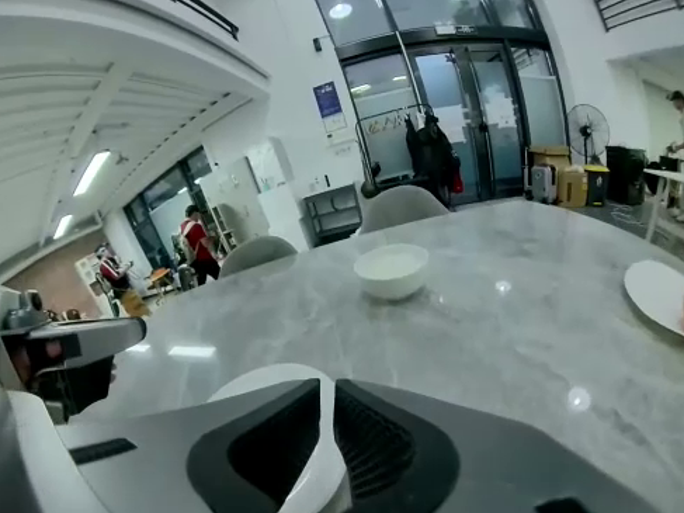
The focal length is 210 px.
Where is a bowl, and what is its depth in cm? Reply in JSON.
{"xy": [391, 270], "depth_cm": 26.1}
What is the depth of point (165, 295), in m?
3.745
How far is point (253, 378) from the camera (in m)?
0.209
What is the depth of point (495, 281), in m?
0.240
